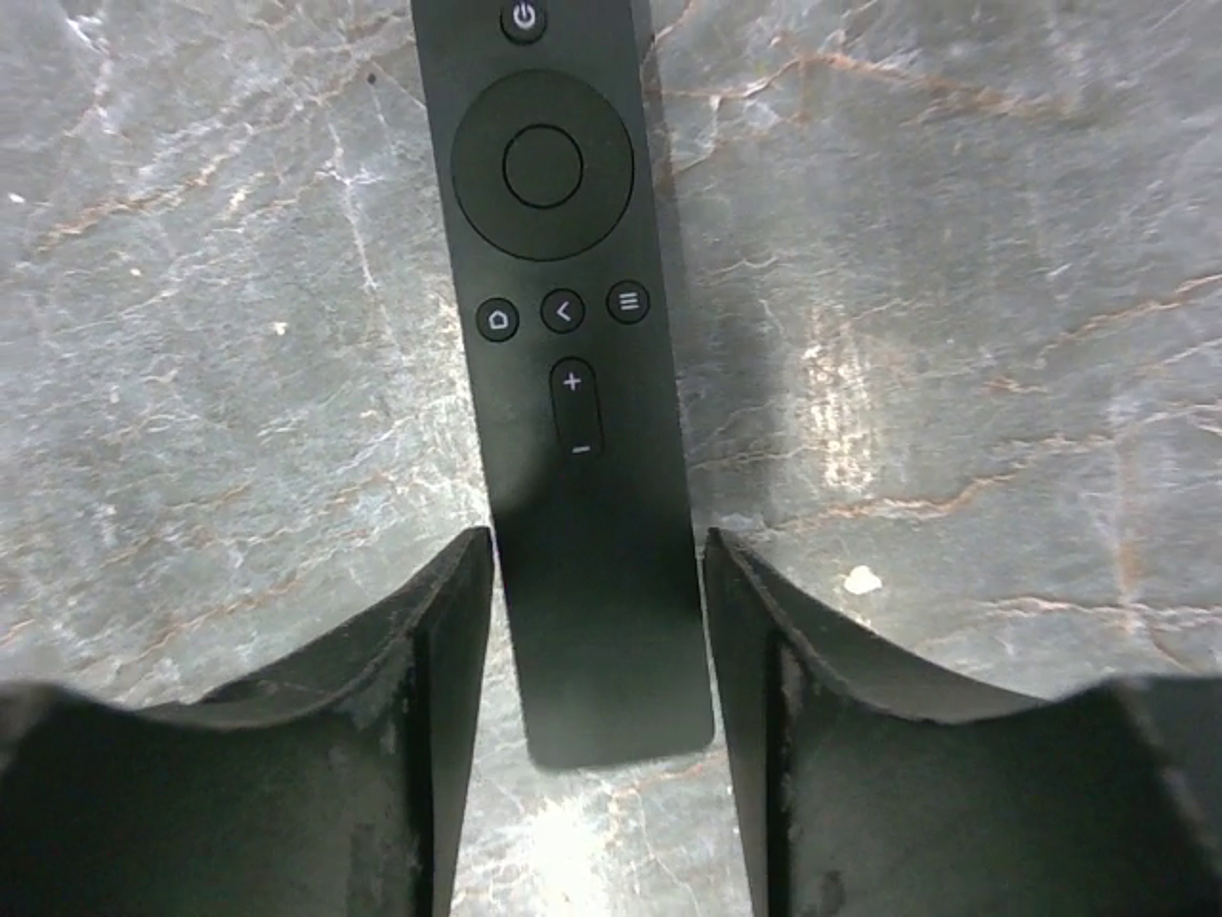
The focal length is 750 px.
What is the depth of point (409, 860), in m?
0.09
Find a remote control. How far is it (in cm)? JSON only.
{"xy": [531, 81], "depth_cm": 12.9}
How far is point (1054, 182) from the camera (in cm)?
13.7
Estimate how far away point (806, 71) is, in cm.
13.7
